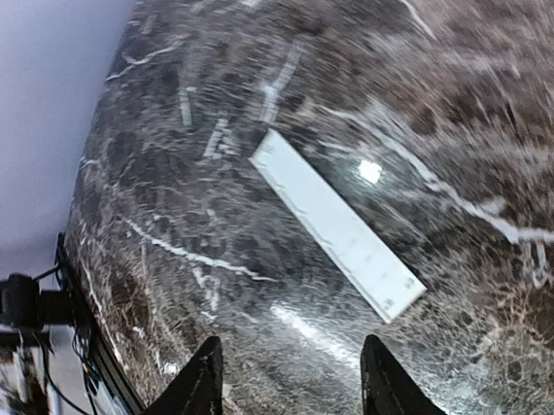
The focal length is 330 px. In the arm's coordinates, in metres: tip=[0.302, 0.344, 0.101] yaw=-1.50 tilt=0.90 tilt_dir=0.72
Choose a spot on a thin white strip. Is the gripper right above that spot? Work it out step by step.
Thin white strip: pixel (389, 286)
Going straight down, the gripper lands at: (395, 309)
Offset right in the picture ~ -0.004 m
Offset up in the picture ~ 0.013 m
Picture right, in the arm's axes = (cos(yaw), sin(yaw)) = (cos(-1.50), sin(-1.50)) = (0.071, -0.997)
Picture up, in the arm's axes = (-sin(yaw), cos(yaw)) = (0.997, 0.071)
Move = offset right * picture right + offset up * picture up = -0.004 * (0.071, -0.997) + 0.013 * (0.997, 0.071) = (0.013, 0.005) m
Target = tip + move = (0.302, 0.344) + (0.013, 0.005) = (0.315, 0.349) m
Distance to move = sqrt(0.013**2 + 0.005**2) = 0.014 m
Lined up (within 0.02 m)? 0.014 < 0.02, so yes
